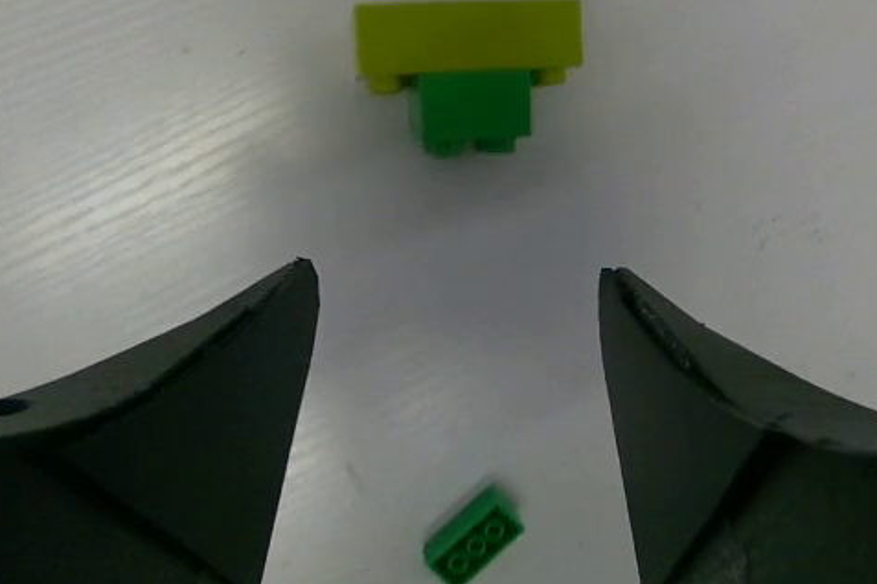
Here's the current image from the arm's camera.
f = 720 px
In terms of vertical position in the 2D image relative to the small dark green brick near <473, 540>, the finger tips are further up.
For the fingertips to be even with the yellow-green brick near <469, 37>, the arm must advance 0.08m.
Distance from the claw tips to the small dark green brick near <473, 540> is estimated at 0.13m.
